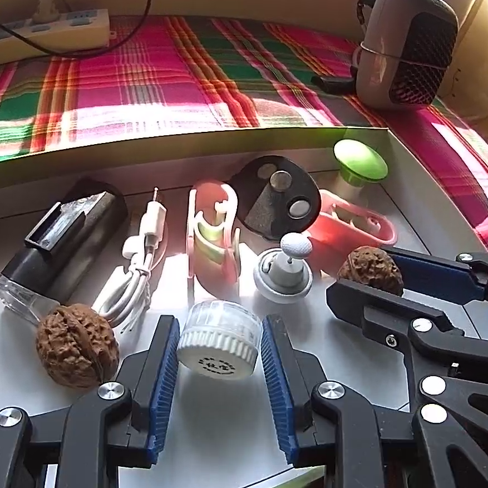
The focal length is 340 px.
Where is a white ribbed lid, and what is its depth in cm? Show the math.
Pixel: (218, 343)
Endpoints: (182, 329), (258, 349)
Apparent size = √((258 - 182)² + (349 - 329)²) = 79 px
Real size ≈ 2.6 cm
Depth = focal length × real size / apparent size = 340 × 2.6 / 79 = 11.2 cm
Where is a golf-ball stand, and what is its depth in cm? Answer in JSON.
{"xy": [285, 272], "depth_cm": 13.5}
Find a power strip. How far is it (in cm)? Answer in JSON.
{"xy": [7, 42], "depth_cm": 24.8}
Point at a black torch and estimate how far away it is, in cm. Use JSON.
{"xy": [63, 245], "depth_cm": 12.3}
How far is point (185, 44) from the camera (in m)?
0.324
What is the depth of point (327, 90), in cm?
30.0
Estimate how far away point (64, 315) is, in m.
0.105
